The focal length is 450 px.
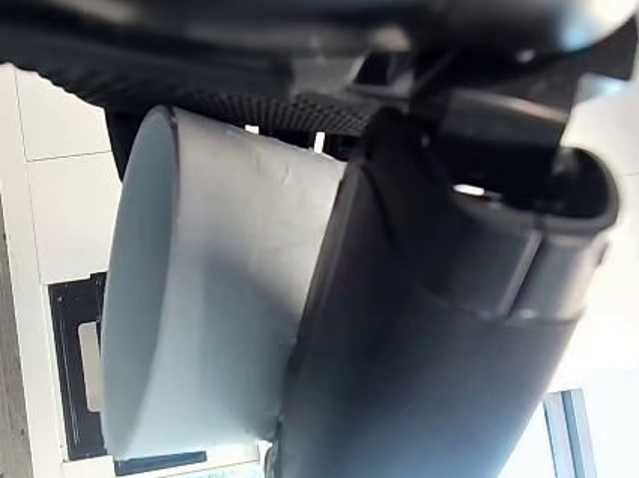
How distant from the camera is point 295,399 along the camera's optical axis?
0.074 metres

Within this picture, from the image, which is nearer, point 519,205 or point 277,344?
point 519,205

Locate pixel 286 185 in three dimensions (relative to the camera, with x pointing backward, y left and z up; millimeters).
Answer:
(-91, 7, 11)

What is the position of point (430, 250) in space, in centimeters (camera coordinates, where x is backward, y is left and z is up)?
(-5.4, -1.3, -0.1)

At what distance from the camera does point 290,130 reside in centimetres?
10.9

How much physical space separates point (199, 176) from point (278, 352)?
3.6 centimetres

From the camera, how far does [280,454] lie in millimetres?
78

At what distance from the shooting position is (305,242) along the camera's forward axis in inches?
3.54

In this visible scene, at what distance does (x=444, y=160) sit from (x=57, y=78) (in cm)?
5.8

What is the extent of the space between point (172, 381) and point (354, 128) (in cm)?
6.8

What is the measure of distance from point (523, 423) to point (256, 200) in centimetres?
5.8

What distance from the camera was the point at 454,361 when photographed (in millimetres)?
60

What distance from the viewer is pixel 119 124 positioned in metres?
0.117

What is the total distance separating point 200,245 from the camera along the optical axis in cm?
8.1

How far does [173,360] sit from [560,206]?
0.066 metres

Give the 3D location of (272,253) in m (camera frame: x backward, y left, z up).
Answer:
(-0.087, 0.009, -0.003)

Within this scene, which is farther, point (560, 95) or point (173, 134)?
point (173, 134)

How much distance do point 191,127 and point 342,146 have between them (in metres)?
0.046

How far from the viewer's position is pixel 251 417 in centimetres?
8.6

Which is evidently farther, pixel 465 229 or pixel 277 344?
pixel 277 344

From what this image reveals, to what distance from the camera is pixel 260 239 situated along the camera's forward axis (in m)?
0.086
